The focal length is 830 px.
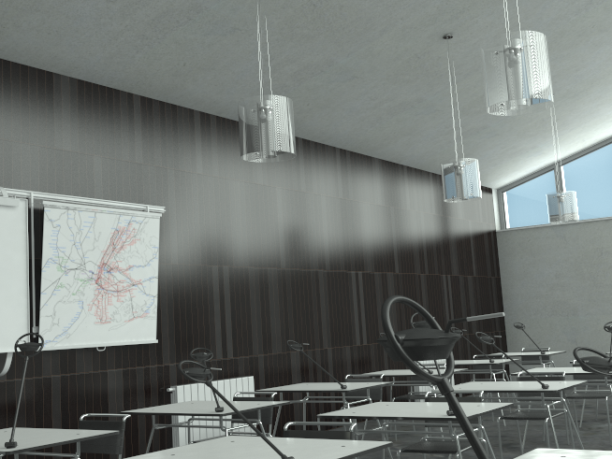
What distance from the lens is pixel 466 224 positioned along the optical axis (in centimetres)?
1274

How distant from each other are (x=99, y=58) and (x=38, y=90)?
54cm

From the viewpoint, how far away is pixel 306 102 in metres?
8.51

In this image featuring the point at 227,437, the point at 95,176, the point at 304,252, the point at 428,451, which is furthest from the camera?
the point at 304,252

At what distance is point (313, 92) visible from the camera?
8331mm

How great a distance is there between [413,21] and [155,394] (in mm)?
4020

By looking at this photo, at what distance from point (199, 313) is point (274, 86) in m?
2.27

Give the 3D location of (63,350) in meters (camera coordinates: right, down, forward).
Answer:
(-1.84, 0.92, 6.35)

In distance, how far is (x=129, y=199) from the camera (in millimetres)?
7101

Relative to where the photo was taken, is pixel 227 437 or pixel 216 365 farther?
pixel 216 365

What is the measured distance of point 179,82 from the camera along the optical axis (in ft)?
24.2

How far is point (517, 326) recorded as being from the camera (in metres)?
10.3

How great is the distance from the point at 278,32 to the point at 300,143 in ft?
7.89

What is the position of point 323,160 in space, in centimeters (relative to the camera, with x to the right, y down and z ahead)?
(20, -81, 967)

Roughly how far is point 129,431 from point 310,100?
372 centimetres

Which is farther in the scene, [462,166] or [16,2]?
[462,166]

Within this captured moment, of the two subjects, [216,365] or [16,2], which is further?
[216,365]

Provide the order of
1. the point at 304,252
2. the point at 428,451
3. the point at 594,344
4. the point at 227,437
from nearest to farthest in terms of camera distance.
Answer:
the point at 227,437
the point at 428,451
the point at 304,252
the point at 594,344

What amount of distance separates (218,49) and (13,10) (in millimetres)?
1789

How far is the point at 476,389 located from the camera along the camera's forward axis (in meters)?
5.72

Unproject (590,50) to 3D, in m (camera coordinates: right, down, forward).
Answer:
(3.24, -2.04, 9.38)

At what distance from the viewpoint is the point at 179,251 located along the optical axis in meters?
7.51

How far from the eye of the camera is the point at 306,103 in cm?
853
